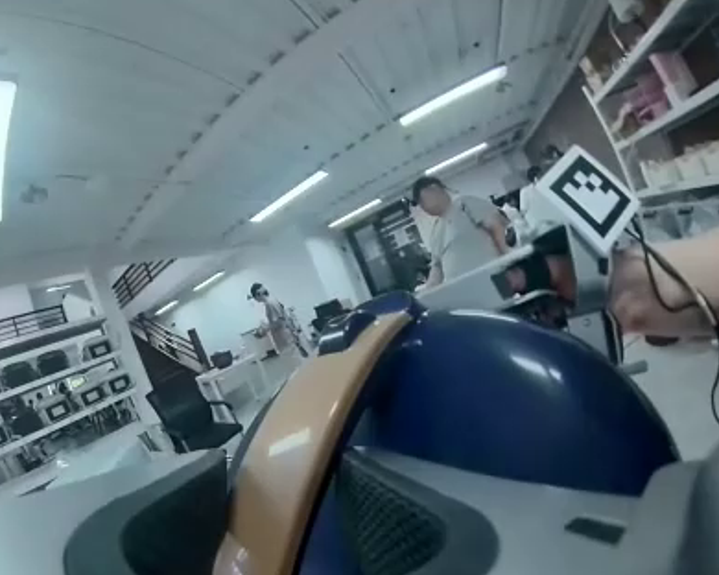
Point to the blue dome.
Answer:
[517,393]

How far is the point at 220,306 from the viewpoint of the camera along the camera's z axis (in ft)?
16.801

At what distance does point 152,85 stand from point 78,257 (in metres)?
2.358

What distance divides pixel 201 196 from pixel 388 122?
2.505 m

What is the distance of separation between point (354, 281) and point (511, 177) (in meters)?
4.071

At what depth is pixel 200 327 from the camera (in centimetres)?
513.4

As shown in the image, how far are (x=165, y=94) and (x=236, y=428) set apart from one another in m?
2.616

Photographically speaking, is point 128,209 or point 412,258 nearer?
point 128,209

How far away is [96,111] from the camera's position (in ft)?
3.693

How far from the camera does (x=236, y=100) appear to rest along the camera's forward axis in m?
1.861

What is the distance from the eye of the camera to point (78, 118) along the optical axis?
3.478ft

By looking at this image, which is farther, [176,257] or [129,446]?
[176,257]

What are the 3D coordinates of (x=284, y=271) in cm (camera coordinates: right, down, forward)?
(-137.9, -31.3, 508.7)

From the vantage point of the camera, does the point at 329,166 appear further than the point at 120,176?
Yes

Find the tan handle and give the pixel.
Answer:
(273, 502)

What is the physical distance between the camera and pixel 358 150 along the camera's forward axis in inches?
150.57

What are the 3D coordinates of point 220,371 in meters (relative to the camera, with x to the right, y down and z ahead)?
(-1.697, 1.043, 3.034)

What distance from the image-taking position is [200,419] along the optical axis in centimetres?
194.7

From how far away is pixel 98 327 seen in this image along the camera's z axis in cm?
214.8
